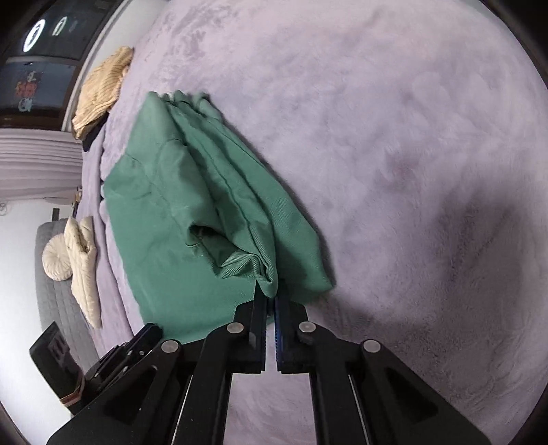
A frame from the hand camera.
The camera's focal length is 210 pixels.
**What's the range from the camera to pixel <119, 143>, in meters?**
0.399 meters

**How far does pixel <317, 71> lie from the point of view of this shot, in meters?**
0.112 meters

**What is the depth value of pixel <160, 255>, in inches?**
7.7 inches

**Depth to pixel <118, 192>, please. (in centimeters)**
23.6 centimeters

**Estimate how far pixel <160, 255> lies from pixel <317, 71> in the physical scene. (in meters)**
0.219 meters

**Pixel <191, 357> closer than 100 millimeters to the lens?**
yes

